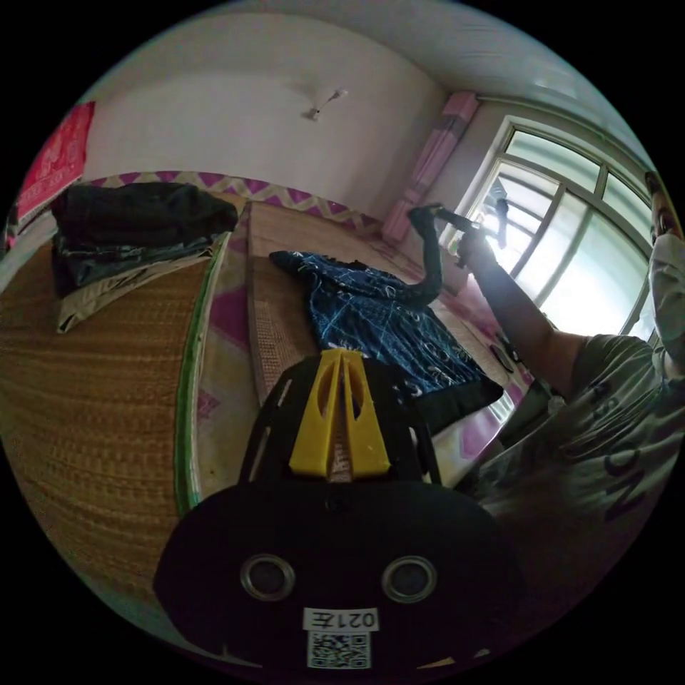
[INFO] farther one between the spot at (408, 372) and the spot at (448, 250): The spot at (448, 250)
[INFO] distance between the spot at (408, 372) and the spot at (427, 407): 10.6 centimetres
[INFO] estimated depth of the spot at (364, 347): 53.3 centimetres
